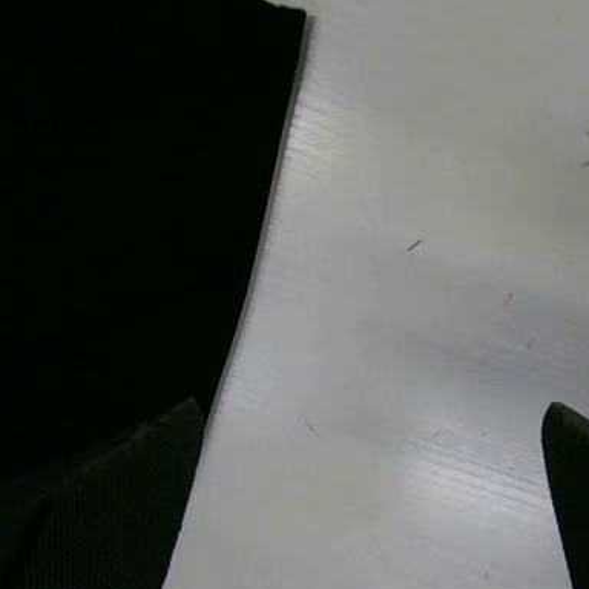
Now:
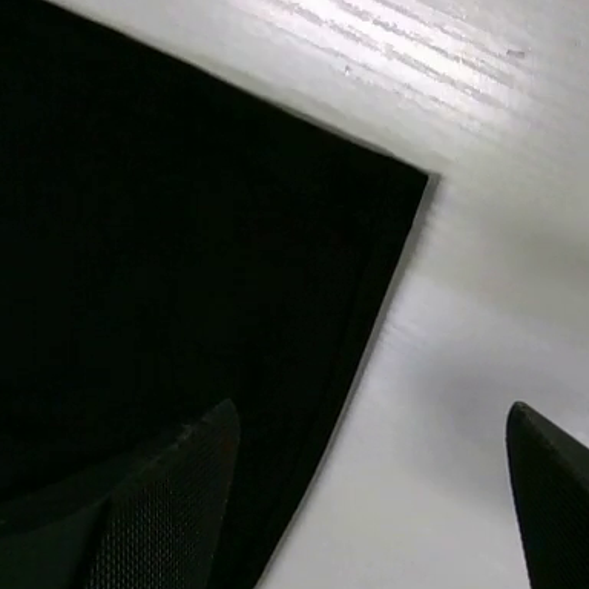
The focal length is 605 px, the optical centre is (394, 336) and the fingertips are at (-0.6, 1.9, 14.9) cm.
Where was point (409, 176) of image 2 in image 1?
[287, 29]
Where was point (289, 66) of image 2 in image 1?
out of view
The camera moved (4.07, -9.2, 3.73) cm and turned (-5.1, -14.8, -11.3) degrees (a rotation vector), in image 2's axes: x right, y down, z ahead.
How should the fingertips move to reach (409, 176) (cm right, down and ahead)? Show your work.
Same point in image 1: (287, 29)
Lens distortion: small
Without the rotation = (287, 29) rotated by (5.1, 14.8, 11.3) degrees = (513, -43)
Shift in y = -43 − 176 = -219 px
Pixels from centre = -43 − 336 = -379 px
Depth = (focal length × move down − pixels from centre × move ahead) ÷ shift = (605 × (-9.2) − (-379) × 3.73) ÷ (-219) = (-5566 − (-1413.67)) ÷ (-219) = -4152.33 ÷ (-219) = 19.0 cm
Right of the camera = (x − centre x) × depth ÷ focal length = (409 − 394) × 19.0 ÷ 605 = 0.5 cm
Down from the camera = (y − centre y) × depth ÷ focal length = (176 − 336) × 19.0 ÷ 605 = -5.0 cm
From the fingertips = (right, down, depth) − fingertips = (0.5, -5.0, 19.0) − (-0.6, 1.9, 14.9) = (1.1, -6.9, 4.1) cm
If I closed now, would that point be between the fingertips? no
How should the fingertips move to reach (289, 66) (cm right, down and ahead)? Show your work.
Same point in image 1: out of view, so can't triangulate
Estimated depth ≈ 18.3 cm
Right of the camera = (x − centre x) × depth ÷ focal length = (289 − 394) × 18.3 ÷ 605 = -3.2 cm
Down from the camera = (y − centre y) × depth ÷ focal length = (66 − 336) × 18.3 ÷ 605 = -8.2 cm
From the fingertips = (right, down, depth) − fingertips = (-3.2, -8.2, 18.3) − (-0.6, 1.9, 14.9) = (-2.6, -10.1, 3.4) cm
If I closed now, would that point be between the fingertips? no
